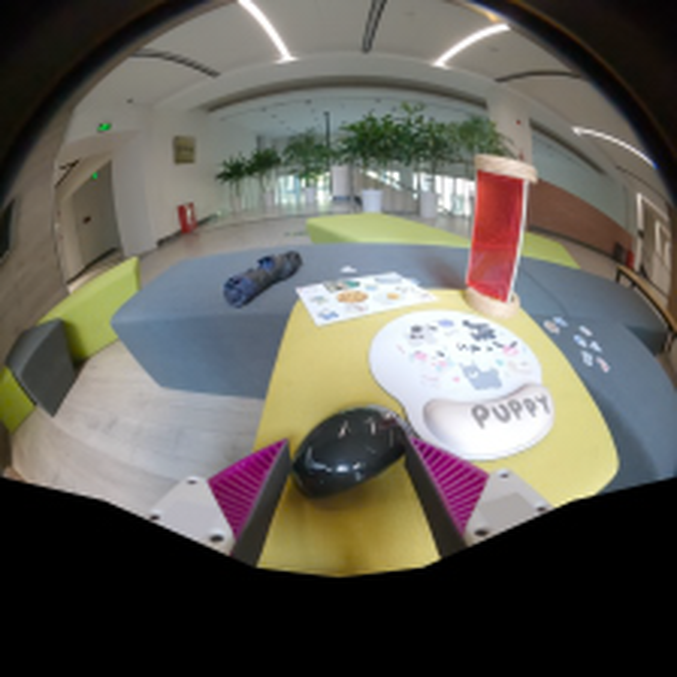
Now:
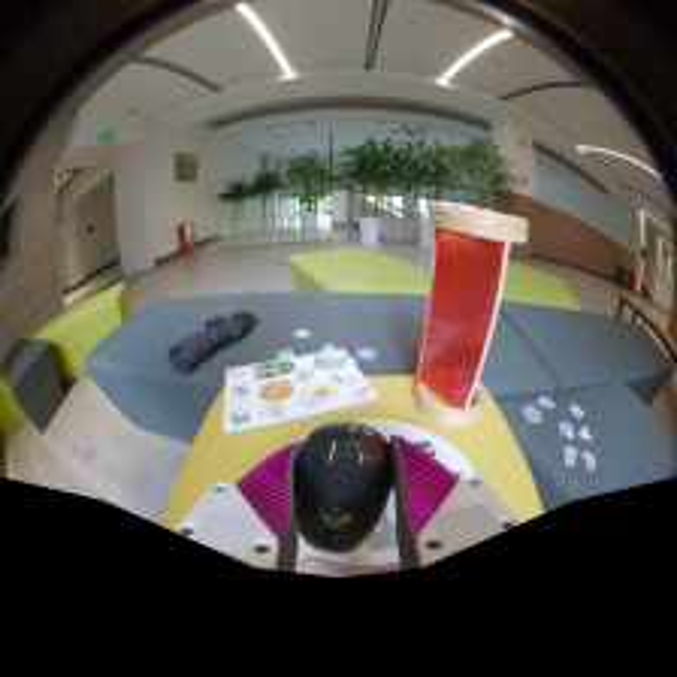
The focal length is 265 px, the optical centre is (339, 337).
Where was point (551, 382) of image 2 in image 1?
[560, 311]
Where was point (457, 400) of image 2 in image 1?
[501, 296]
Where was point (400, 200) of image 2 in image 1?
[399, 174]
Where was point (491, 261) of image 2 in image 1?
[516, 193]
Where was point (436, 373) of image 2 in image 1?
[482, 278]
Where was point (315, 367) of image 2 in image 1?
[378, 283]
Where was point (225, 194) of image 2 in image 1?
[222, 174]
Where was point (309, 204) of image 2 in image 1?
[308, 179]
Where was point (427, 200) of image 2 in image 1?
[425, 174]
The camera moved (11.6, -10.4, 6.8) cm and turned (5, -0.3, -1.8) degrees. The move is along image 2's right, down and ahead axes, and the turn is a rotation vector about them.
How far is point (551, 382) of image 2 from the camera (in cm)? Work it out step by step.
In image 1: (560, 311)
Lens distortion: too large to triangulate
Depth ≈ 42.5 cm
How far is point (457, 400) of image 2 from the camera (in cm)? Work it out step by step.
In image 1: (501, 296)
Lens distortion: too large to triangulate
Depth ≈ 29.5 cm
